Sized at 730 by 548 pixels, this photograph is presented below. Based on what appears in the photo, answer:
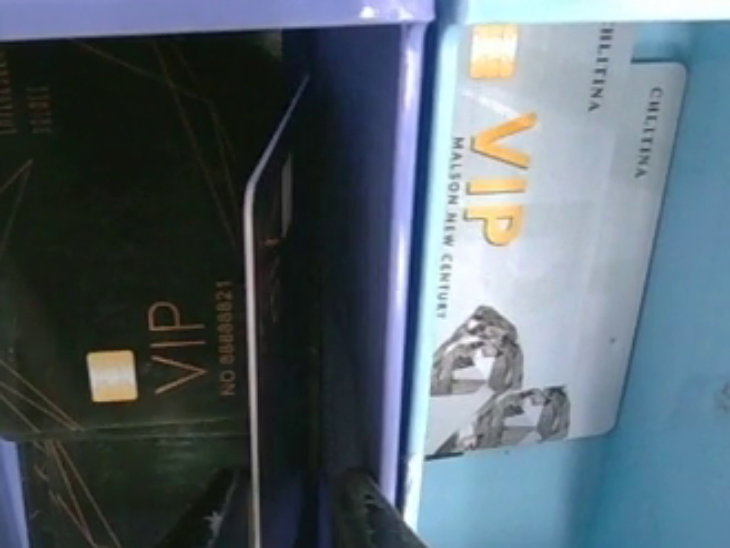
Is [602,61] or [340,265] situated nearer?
[340,265]

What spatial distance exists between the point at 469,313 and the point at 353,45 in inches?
3.35

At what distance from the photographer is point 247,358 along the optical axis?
182mm

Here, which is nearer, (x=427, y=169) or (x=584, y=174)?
(x=427, y=169)

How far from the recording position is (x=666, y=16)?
10.8 cm

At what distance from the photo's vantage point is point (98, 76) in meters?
0.153

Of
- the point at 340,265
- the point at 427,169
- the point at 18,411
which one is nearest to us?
the point at 427,169

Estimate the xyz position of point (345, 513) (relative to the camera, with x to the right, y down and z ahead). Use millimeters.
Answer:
(-3, 33, 128)

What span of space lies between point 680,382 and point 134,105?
0.121m

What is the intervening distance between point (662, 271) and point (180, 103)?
10.6cm

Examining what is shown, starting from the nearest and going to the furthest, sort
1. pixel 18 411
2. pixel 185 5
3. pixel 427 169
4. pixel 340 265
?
pixel 185 5, pixel 427 169, pixel 340 265, pixel 18 411

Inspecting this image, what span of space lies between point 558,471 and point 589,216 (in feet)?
0.221

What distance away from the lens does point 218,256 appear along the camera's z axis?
171 mm

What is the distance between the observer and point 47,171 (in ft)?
0.517

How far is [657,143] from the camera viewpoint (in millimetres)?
195

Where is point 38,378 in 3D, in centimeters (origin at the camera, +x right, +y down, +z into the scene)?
(-6.1, 1.9, 17.3)

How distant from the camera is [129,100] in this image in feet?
0.510

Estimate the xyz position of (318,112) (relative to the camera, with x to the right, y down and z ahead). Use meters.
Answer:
(-0.008, -0.026, 0.159)

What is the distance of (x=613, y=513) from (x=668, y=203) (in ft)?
0.251

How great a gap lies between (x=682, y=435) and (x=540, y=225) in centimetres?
5.2

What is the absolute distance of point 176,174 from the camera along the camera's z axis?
163 mm

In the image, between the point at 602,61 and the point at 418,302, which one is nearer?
the point at 418,302

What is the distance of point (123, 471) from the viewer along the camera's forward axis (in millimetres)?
188
